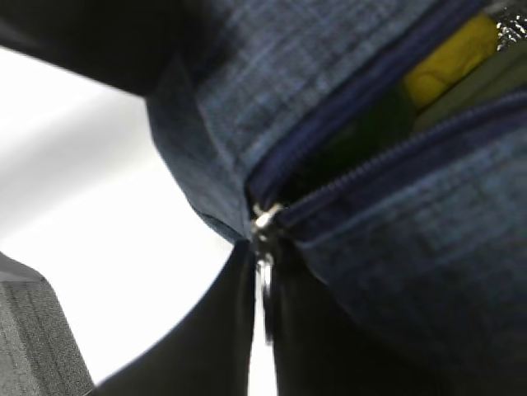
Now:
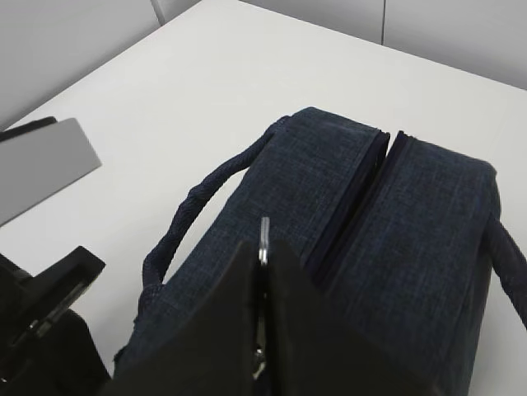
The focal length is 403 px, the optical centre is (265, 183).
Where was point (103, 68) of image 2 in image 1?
out of view
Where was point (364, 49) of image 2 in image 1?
out of view
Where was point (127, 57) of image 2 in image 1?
out of view
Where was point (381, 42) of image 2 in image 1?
out of view
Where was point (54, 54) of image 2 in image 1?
out of view
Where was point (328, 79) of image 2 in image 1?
out of view
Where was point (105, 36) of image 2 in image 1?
out of view
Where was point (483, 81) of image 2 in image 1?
out of view
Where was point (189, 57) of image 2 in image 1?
out of view
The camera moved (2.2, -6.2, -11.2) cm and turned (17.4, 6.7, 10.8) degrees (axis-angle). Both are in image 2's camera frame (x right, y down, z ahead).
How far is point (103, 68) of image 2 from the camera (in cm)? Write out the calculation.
Match in image 1: out of view, so can't triangulate
Estimated depth ~ 65.6 cm
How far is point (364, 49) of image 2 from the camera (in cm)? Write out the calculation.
Match in image 1: out of view, so can't triangulate
Estimated depth ~ 56.8 cm
